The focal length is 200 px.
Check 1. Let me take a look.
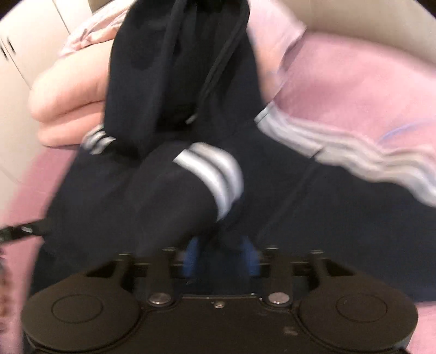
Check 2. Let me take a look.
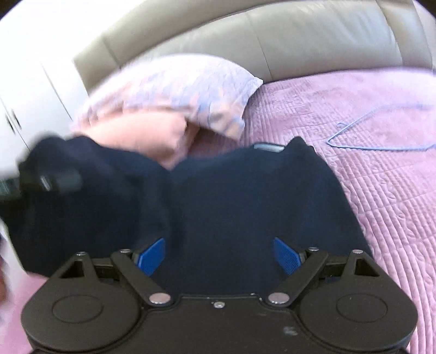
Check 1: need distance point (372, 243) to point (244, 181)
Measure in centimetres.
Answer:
16.1
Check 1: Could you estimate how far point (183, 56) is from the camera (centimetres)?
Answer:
22.3
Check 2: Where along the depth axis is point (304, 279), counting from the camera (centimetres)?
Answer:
6.4
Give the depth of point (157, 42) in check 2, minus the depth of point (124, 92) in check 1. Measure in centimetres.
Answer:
45.5
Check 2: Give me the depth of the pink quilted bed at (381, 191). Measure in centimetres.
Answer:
20.7
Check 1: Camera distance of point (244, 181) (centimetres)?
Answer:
23.4
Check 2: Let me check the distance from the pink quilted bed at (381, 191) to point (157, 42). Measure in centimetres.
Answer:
93.9
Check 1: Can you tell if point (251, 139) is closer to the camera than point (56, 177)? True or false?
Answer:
True.
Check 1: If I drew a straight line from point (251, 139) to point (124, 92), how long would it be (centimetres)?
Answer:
18.6
